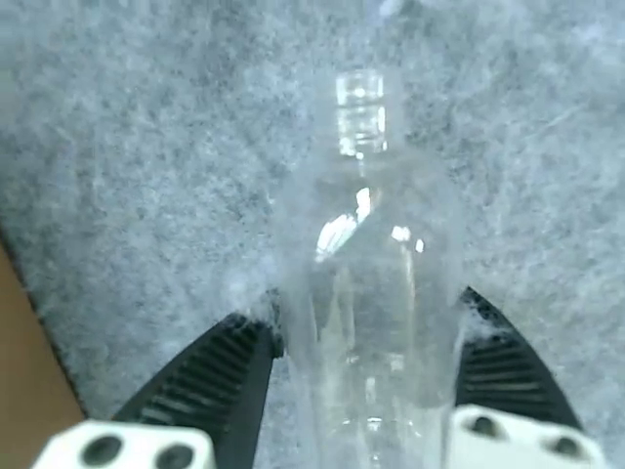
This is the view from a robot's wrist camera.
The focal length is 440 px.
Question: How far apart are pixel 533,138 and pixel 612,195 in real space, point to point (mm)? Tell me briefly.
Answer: Pixel 533,138 and pixel 612,195 sit about 25 mm from each other.

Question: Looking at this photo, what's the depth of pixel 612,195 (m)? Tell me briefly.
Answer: The range from the camera to pixel 612,195 is 0.108 m.

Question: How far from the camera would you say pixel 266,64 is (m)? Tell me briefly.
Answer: Pixel 266,64 has a depth from the camera of 0.102 m.

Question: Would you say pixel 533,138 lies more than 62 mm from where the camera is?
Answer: yep

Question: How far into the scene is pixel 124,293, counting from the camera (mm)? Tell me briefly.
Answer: From the lens, pixel 124,293 is about 132 mm away.

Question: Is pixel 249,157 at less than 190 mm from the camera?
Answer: yep

